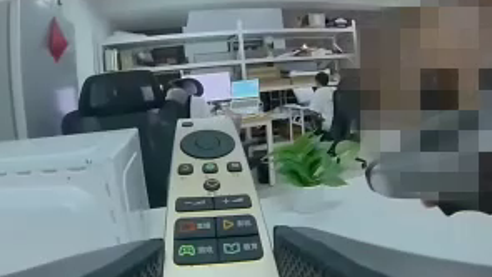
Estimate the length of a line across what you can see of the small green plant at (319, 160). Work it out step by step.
True span ≈ 19.7 cm
Opposite edges: (274, 160), (352, 160)
Span in the image = 352 − 274 = 78 px
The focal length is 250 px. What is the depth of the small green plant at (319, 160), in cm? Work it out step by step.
Depth = focal length × true span ÷ span in the image = 250 × 19.7 ÷ 78 = 63.1 cm
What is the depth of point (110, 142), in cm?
45.3
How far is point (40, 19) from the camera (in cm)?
85.2
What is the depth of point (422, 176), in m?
0.121
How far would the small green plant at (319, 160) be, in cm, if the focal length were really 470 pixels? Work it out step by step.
Depth = focal length × true span ÷ span in the image = 470 × 19.7 ÷ 78 = 118.7 cm
